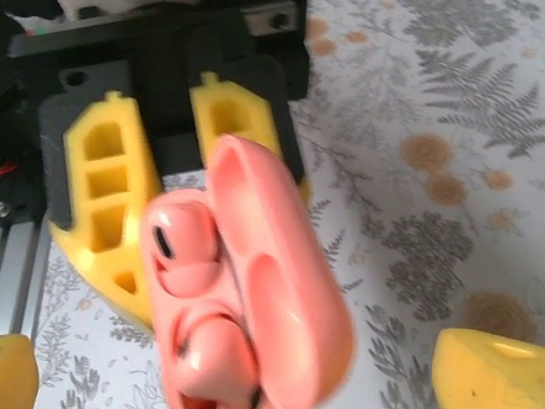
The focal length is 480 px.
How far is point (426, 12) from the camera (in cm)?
51.9
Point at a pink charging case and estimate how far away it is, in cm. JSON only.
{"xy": [256, 339], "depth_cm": 9.3}
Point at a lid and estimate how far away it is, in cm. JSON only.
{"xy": [300, 325], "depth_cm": 8.1}
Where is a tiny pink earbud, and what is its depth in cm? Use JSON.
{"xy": [215, 366], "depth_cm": 8.8}
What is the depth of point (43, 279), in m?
0.384
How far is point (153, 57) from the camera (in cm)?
14.8
